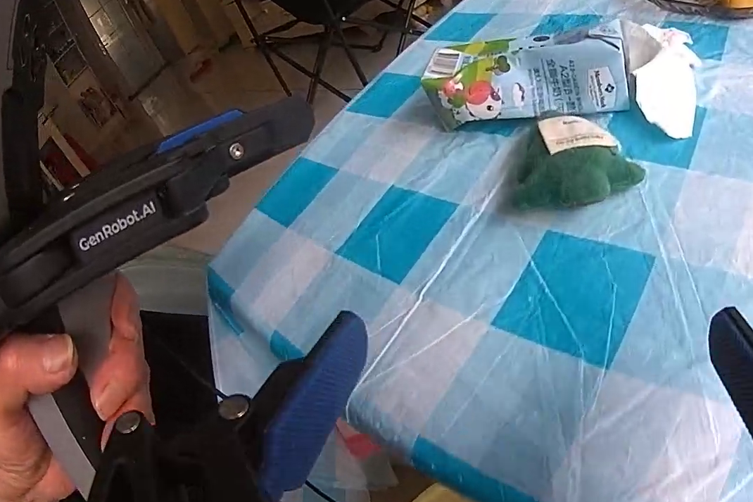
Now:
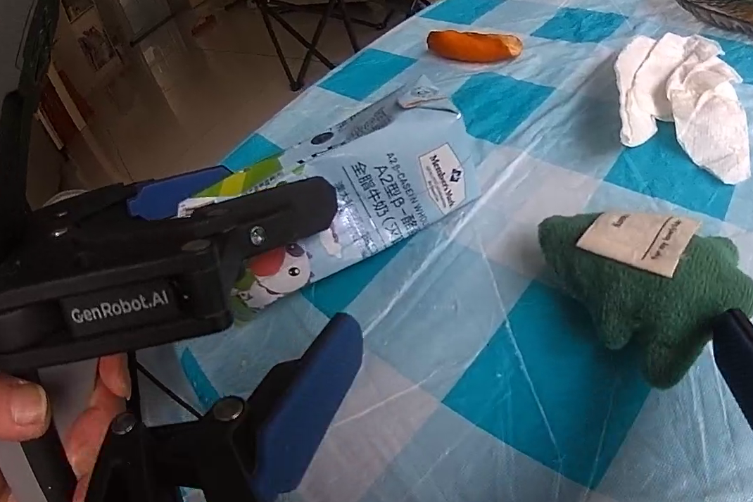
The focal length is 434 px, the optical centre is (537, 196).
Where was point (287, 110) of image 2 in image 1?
[323, 134]
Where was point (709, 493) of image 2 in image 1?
[694, 363]
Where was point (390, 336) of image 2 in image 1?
[446, 285]
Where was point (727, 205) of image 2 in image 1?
[691, 157]
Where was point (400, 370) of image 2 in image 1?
[456, 309]
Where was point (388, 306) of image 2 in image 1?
[441, 266]
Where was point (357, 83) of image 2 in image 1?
[381, 103]
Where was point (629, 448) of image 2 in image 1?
[630, 335]
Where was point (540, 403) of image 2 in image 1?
[562, 313]
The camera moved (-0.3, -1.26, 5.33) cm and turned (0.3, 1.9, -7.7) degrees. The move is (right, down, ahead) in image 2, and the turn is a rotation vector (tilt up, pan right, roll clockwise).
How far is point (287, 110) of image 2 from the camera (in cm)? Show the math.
In image 1: (323, 134)
Lens distortion: too large to triangulate
Depth by eye ≈ 25.6 cm
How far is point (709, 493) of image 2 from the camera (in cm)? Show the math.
In image 1: (694, 363)
Lens distortion: too large to triangulate
Depth by eye ≈ 9.1 cm
